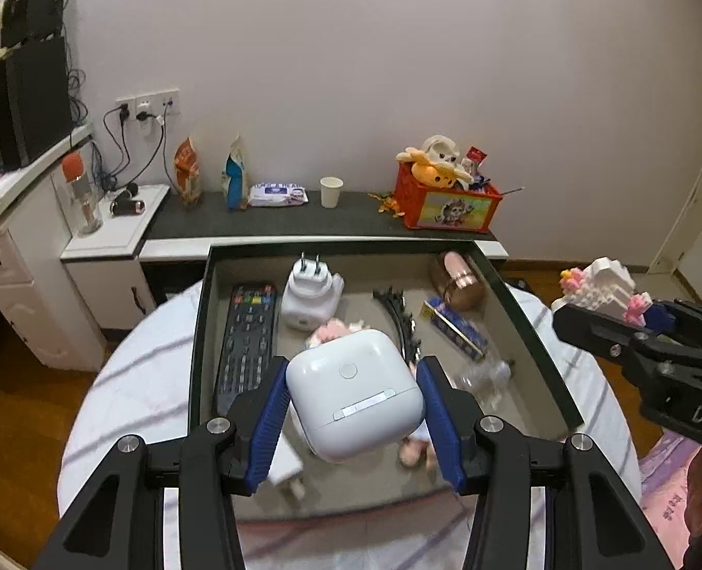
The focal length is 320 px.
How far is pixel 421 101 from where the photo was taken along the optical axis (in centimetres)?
94.8

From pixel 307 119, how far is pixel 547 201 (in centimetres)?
119.6

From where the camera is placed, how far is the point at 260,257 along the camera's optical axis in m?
0.29

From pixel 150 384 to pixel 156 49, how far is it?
1.02 m

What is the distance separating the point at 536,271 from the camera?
1.67 meters

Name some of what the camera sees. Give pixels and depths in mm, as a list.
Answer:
- white rounded box (354, 395): 97 mm
- copper-coloured cylinder (457, 281): 311 mm
- blue carton (455, 328): 295 mm
- white plug adapter (310, 297): 265 mm
- open tray (202, 335): 218 mm
- remote control (248, 340): 252 mm

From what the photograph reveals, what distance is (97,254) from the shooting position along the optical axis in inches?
27.33

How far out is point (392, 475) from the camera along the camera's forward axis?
201mm

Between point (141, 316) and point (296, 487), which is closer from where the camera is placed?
point (296, 487)

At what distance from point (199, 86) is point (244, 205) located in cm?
43.7

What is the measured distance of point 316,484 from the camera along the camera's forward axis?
0.627ft

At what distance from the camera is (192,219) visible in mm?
897

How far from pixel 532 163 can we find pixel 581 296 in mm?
1373

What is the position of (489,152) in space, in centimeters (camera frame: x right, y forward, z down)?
(55.8, 111.8, -53.3)

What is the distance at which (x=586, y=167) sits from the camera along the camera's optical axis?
3.944 ft

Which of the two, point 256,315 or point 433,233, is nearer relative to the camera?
point 256,315

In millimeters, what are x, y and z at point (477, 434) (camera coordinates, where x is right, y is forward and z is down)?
(32, 70, 38)

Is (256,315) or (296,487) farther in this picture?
(256,315)
